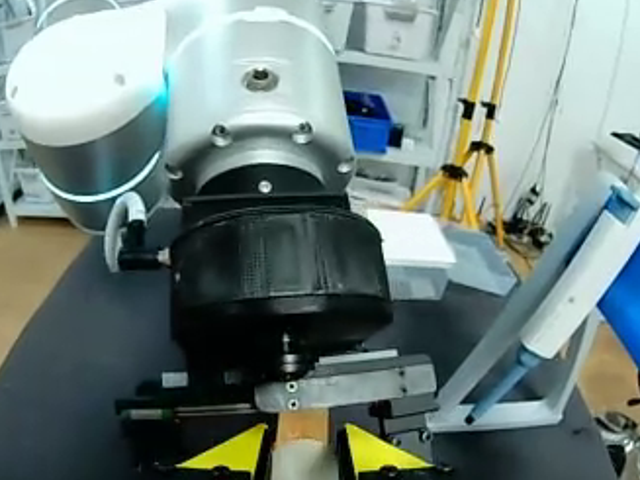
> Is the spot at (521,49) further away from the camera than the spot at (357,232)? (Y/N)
Y
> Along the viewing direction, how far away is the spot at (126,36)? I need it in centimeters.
about 19.9 centimeters
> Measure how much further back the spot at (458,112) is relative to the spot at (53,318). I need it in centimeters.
about 122.8 centimeters
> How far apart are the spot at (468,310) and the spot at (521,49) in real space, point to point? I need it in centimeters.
about 210.6 centimeters
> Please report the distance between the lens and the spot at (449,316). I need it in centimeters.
about 51.3 centimeters
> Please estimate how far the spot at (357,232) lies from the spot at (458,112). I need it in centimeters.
about 174.9 centimeters
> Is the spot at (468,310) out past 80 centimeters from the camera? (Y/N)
N
